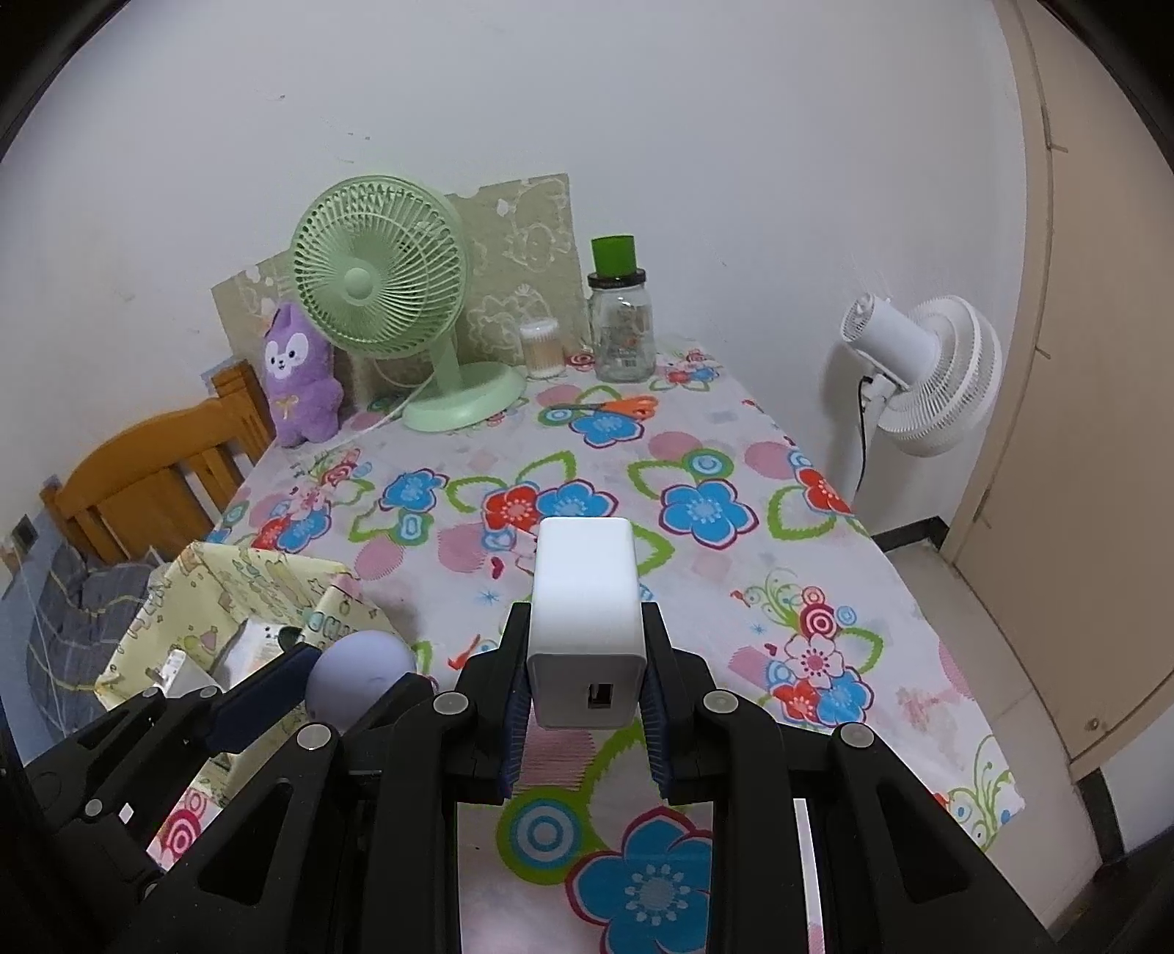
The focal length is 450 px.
| viewer distance to the fan at (376, 256) | 361 millimeters. |
| the white charger block at (585, 657) breadth | 25 millimeters. |
| farther one between the lilac oval gadget at (365, 664) and the white charger block at (585, 657) | The lilac oval gadget. |
